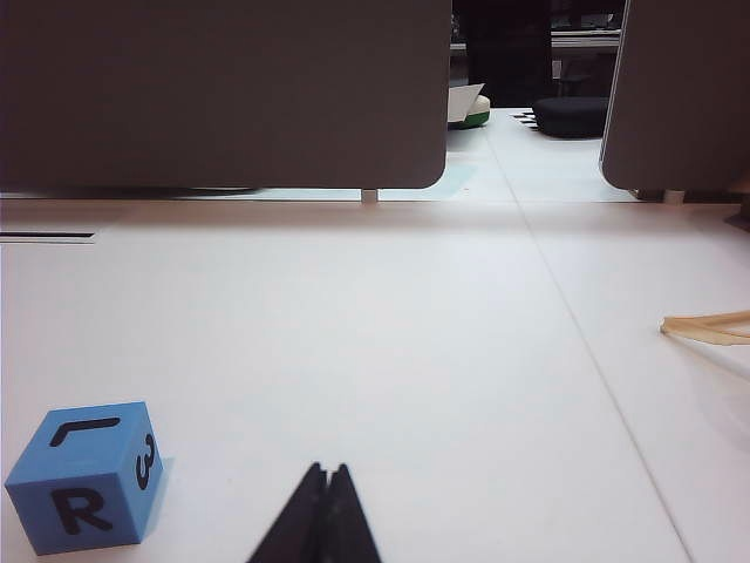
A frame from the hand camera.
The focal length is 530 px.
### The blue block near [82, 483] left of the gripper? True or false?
true

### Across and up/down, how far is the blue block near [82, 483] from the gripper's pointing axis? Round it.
13 cm left, 13 cm down

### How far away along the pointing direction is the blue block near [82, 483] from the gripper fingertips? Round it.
10 cm

